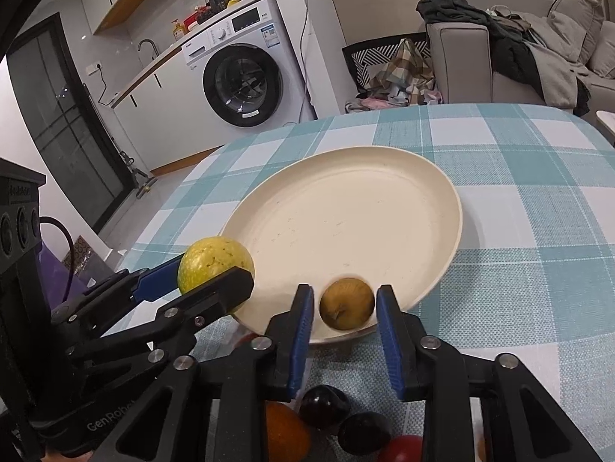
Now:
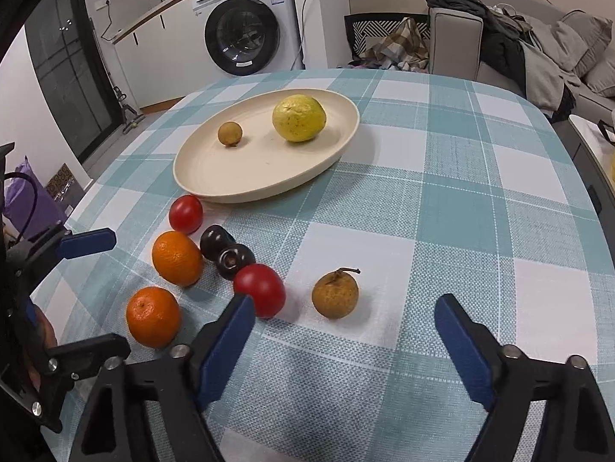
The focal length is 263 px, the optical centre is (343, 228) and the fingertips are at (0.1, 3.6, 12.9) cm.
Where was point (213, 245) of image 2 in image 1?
[324, 412]
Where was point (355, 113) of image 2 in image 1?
[446, 181]
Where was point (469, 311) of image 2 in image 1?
[610, 400]
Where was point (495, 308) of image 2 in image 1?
out of view
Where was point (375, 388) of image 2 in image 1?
out of view
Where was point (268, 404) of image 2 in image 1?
out of view
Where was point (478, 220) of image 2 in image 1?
[600, 293]
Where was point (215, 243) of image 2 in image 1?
[326, 410]
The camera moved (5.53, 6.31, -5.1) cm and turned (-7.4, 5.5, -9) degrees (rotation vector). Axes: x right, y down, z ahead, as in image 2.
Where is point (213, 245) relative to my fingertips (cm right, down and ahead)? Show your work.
In image 1: (324, 412)
Lens distortion: too large to triangulate
Estimated depth ≈ 16.3 cm
Right of the camera ≈ -8.9 cm
Down from the camera ≈ 1.2 cm
Offset = (right, down, depth) - fingertips = (-8.9, 1.2, 16.3) - (0.1, 3.6, 12.9) = (-9.0, -2.4, 3.4) cm
Would closing now pinch that exact spot? no
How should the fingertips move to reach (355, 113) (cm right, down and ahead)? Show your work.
In image 1: (446, 181)
Lens distortion: small
With the camera's turn undone = (446, 181) rotated by (7.4, -5.5, 9) degrees = (429, 162)
Shift in x = 429 - 355 = 74 px
Pixels from centre = 429 - 343 = 86 px
Depth = (focal length · move right - pixels from centre · move ahead) / shift = (263 · 5.53 - 86 · (-5.1)) / 74 = (1454.39 - (-438.6)) / 74 = 1892.99 / 74 = 25.6 cm
Right of the camera ≈ 1.2 cm
Down from the camera ≈ -11.9 cm
Offset = (right, down, depth) - fingertips = (1.2, -11.9, 25.6) - (0.1, 3.6, 12.9) = (1.1, -15.5, 12.7) cm
Would closing now pinch that exact spot? no
